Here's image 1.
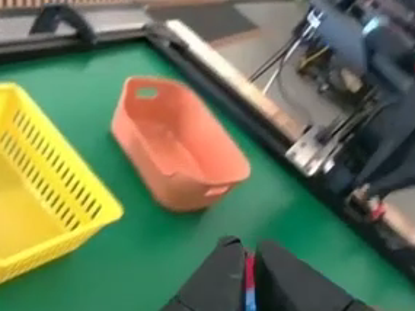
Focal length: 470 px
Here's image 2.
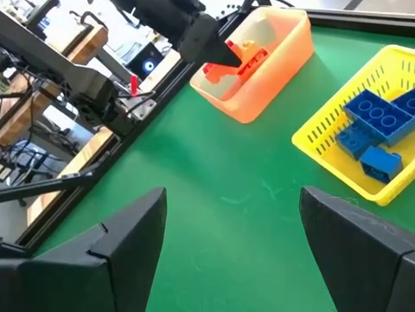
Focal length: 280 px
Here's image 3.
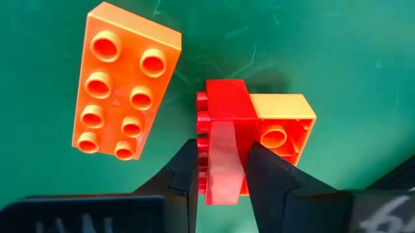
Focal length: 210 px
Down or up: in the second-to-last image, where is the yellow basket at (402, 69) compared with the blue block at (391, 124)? Up.
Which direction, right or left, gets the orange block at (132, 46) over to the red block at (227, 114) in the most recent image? Right.
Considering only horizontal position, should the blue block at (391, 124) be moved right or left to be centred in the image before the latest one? Left.
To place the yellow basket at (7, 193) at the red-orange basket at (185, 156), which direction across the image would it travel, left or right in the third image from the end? Right.
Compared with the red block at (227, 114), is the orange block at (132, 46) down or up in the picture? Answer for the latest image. Up.
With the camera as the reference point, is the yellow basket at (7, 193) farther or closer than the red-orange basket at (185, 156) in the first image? Closer.
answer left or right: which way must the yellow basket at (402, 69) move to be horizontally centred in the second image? Left.
